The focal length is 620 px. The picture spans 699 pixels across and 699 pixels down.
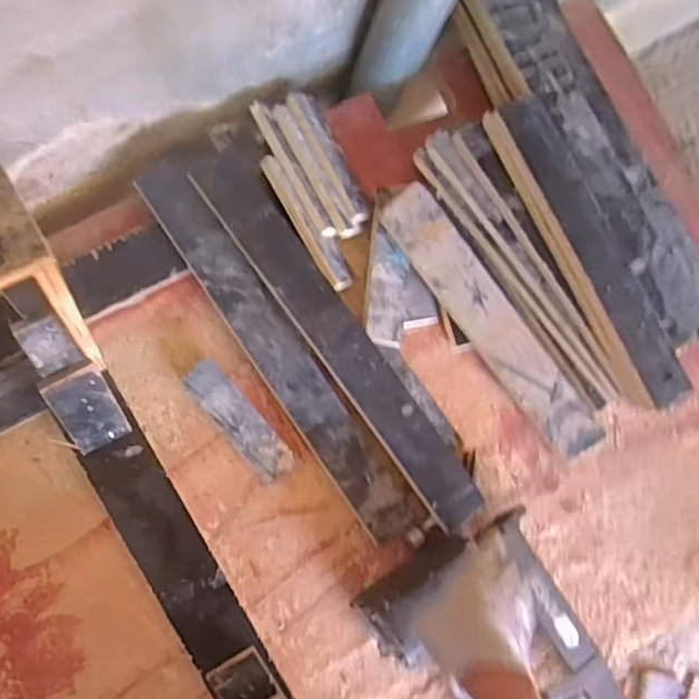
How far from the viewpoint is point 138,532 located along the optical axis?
0.670 metres

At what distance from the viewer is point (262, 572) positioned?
2.308ft

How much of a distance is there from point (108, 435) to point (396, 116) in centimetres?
54.4

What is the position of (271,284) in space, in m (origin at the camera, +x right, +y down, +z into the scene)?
(-0.098, -0.072, 0.746)

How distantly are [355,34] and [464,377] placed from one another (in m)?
0.434

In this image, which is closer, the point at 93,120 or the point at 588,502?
the point at 93,120

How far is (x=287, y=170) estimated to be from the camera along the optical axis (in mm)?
778

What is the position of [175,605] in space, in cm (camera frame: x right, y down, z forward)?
(-20.1, 29.6, 66.1)

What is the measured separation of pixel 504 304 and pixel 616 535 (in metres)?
0.333

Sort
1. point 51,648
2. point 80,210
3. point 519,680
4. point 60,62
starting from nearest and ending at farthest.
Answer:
point 519,680 < point 60,62 < point 51,648 < point 80,210

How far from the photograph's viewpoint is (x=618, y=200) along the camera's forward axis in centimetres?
80.4

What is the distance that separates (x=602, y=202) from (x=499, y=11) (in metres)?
0.257

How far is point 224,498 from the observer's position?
70.8 centimetres

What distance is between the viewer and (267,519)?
0.717 metres

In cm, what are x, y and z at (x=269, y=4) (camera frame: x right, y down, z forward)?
(-8.8, -34.2, 67.9)

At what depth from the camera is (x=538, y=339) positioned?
32.56 inches

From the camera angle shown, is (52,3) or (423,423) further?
(423,423)

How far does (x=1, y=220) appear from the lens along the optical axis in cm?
33.2

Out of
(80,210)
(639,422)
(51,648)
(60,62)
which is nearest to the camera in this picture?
(60,62)

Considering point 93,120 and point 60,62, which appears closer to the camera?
point 60,62

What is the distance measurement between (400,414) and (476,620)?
259 millimetres

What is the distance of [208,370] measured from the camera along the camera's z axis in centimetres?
71.5

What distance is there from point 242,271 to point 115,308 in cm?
15.8
